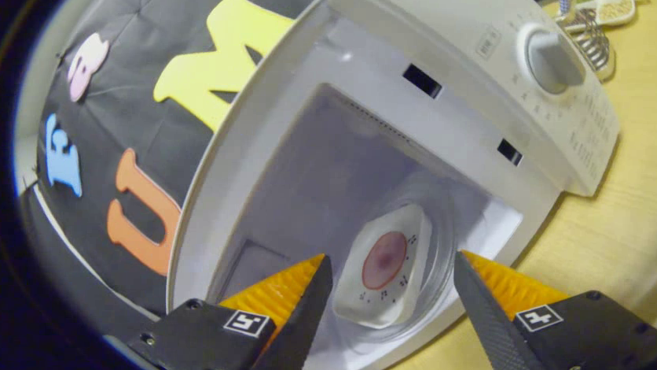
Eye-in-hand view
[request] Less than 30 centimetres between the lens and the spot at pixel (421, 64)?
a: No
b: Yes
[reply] b: Yes
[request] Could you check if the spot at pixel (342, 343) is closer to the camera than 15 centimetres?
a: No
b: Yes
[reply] a: No
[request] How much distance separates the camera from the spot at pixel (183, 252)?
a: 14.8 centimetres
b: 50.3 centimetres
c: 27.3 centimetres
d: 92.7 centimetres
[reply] a: 14.8 centimetres
